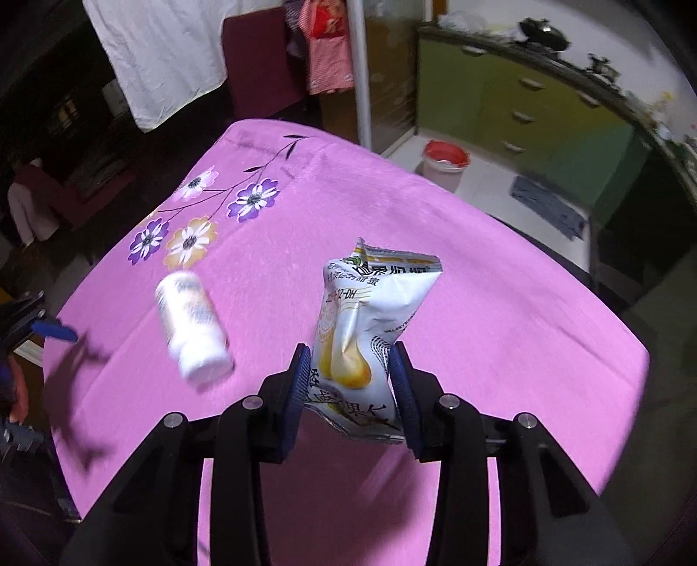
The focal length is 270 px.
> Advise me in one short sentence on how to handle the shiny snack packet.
Hold it gently by its sides so that the wrapper doesn't burst and the contents aren't crushed.
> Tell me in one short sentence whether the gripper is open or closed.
The gripper is partly closed, with its fingers on either side of a snack packet.
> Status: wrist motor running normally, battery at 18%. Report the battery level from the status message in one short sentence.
The battery is at 18%.
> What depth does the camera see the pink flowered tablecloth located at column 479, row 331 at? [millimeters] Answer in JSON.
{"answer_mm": 175}
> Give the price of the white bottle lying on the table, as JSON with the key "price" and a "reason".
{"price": null, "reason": "The photo doesn't show what the bottle cost."}
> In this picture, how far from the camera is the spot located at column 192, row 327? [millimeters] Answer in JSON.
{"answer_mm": 160}
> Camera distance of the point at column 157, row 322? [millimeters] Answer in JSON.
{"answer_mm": 215}
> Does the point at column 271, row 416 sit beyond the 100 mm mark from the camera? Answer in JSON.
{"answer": false}
